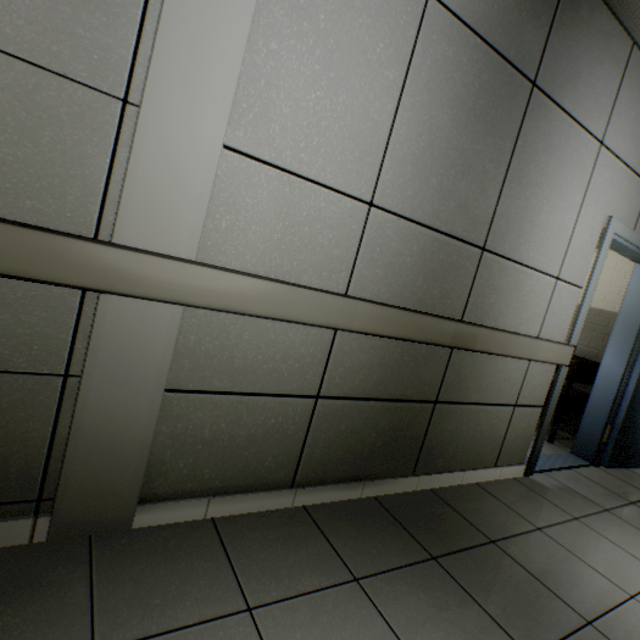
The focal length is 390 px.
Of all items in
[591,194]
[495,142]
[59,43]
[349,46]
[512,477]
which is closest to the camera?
[59,43]

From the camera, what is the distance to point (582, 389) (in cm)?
498

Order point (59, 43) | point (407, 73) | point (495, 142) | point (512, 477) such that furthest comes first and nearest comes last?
point (512, 477) → point (495, 142) → point (407, 73) → point (59, 43)

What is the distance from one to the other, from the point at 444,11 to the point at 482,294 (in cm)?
155

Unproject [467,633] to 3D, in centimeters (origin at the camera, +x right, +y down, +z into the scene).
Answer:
(59, 124, 165)

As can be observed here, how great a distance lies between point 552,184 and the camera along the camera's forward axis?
8.48 ft

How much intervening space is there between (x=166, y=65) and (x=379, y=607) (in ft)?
7.17

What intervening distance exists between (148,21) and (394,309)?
1582mm

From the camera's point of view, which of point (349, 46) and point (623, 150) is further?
point (623, 150)

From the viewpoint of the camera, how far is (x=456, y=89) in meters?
1.96

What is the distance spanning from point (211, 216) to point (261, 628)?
4.90ft

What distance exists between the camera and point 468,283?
2.40 metres

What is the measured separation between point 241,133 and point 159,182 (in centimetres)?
38

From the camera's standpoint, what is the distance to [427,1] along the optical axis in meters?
1.74

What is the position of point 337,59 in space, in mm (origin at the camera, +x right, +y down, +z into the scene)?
(72, -1112, 1593)

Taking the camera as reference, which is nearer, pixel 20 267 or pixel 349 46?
pixel 20 267

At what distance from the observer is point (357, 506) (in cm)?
227

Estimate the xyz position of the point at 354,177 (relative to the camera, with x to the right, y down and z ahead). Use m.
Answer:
(0.16, -0.67, 1.79)

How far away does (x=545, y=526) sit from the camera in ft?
8.68

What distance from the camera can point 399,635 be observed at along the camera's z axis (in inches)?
60.9

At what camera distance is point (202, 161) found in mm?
1408

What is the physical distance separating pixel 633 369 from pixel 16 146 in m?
4.96

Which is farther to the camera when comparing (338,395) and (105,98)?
(338,395)
